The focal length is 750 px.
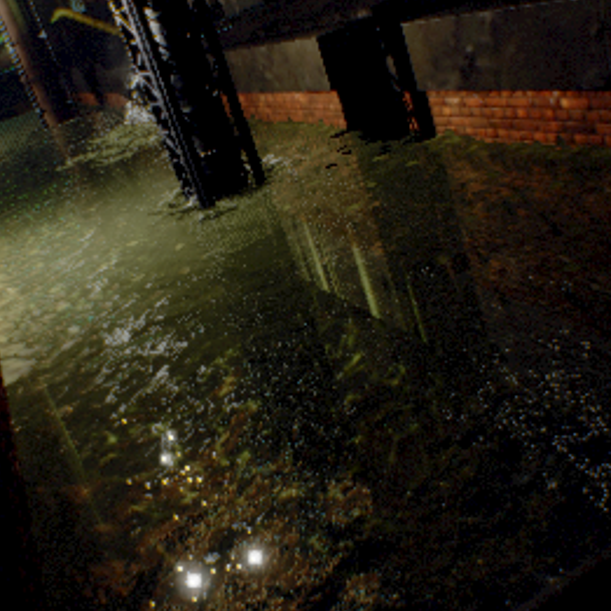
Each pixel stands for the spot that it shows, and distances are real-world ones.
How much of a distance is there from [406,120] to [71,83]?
79.0 ft

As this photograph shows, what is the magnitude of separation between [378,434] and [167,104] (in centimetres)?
500

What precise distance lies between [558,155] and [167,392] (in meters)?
8.70

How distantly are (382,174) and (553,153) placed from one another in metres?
3.23

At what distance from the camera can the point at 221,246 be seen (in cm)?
828

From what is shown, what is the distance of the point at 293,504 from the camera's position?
945cm

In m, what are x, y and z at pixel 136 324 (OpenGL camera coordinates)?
(-3.87, -0.41, -16.95)

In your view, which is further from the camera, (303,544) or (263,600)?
(303,544)

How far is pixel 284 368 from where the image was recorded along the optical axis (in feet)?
30.0

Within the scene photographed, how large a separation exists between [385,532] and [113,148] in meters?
21.0

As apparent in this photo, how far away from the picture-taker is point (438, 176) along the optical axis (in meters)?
8.15

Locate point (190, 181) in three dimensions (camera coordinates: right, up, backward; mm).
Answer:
(-1256, 1356, -8022)

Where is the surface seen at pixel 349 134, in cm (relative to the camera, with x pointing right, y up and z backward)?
(56, 220, -955)

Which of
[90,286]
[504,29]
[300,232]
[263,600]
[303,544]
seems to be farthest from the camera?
[90,286]

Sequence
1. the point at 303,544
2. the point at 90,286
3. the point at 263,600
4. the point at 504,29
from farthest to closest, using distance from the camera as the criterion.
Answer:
1. the point at 90,286
2. the point at 303,544
3. the point at 263,600
4. the point at 504,29

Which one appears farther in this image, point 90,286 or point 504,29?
point 90,286

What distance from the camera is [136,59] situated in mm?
8056

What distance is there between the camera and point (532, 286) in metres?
7.57

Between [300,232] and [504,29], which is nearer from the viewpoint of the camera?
[504,29]

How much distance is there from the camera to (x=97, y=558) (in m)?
6.29

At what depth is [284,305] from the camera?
8.92 metres

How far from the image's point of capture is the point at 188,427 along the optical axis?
11773 mm

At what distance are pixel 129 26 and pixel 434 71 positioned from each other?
334 centimetres
